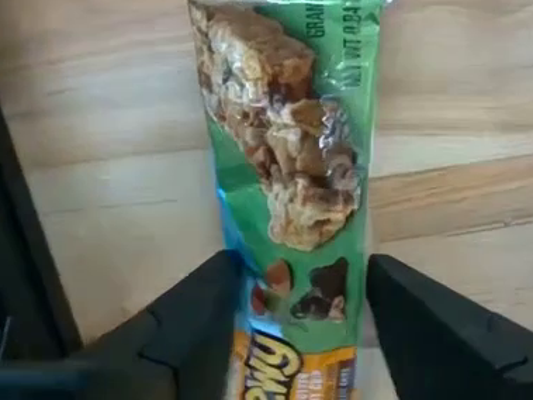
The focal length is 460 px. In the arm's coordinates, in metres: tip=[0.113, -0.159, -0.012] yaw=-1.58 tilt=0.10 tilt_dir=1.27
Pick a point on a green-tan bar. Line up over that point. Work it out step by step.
Green-tan bar: at (287, 179)
Going straight down, the gripper lands at: (312, 274)
Gap right in the picture ≈ -0.005 m
Gap up in the picture ≈ 0.027 m
Picture right, in the arm's axes = (cos(yaw), sin(yaw)) = (cos(-1.58), sin(-1.58)) = (-0.009, -1.000)
Picture up, in the arm's axes = (-sin(yaw), cos(yaw)) = (1.000, -0.009)
Move = gap right * picture right + gap up * picture up = -0.005 * (-0.009, -1.000) + 0.027 * (1.000, -0.009) = (0.027, 0.005) m
New position = tip + move = (0.113, -0.159) + (0.027, 0.005) = (0.140, -0.154) m
Length of the move = sqrt(0.027^2 + 0.005^2) = 0.027 m
Lined up before moving (within 0.02 m)? 0.027 >= 0.02, so no
